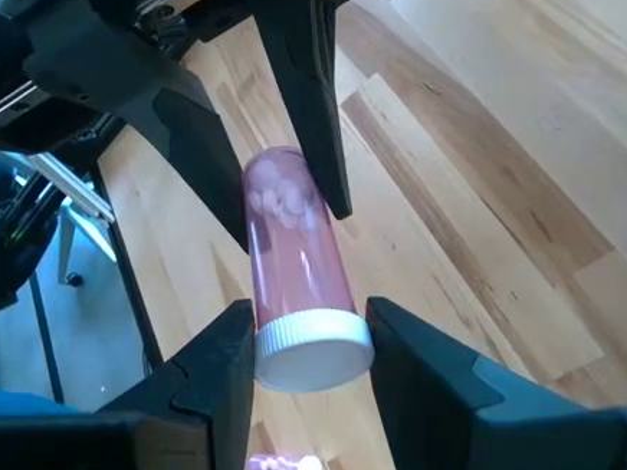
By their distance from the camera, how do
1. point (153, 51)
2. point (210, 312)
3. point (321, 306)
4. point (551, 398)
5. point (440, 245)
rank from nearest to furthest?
1. point (551, 398)
2. point (321, 306)
3. point (153, 51)
4. point (440, 245)
5. point (210, 312)

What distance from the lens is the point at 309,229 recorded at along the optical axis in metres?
0.118

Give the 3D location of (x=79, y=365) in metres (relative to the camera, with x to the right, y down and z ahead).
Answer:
(-0.987, 0.553, 1.871)

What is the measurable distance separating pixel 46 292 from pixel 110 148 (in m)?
1.811

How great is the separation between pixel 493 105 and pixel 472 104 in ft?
0.052

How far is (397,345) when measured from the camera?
0.278 feet

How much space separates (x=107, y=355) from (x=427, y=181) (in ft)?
5.801

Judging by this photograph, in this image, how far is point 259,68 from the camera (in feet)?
1.602

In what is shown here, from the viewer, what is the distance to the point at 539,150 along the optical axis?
34.0 centimetres

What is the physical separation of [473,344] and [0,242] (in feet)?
2.296

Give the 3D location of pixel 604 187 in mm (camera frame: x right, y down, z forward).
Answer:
(187, -31, 317)

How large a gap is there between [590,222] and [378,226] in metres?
0.146

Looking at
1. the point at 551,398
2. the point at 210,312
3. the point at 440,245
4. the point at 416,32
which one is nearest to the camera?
the point at 551,398

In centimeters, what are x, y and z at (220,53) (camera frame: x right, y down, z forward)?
(-10.7, -20.7, 52.4)

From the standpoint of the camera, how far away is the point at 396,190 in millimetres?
390

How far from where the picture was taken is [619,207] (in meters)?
0.312

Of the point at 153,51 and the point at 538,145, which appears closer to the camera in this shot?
the point at 153,51

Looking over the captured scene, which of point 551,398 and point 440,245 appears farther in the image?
point 440,245

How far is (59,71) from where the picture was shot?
13.3 cm

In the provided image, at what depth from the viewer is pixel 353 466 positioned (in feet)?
1.218

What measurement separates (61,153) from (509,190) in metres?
0.541

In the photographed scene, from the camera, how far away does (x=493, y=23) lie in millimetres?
370

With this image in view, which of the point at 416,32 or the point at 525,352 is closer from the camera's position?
the point at 525,352
